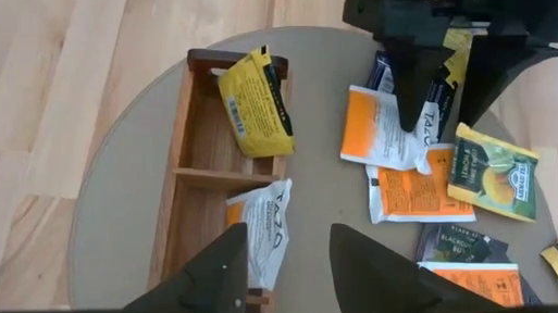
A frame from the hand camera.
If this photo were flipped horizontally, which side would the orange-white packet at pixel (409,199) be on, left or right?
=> left
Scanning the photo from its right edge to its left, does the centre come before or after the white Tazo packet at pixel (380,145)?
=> after
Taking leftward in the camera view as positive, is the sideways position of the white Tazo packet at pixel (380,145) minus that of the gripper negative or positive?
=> negative
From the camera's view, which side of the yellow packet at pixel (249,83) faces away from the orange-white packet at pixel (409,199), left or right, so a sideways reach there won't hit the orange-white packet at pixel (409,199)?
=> left
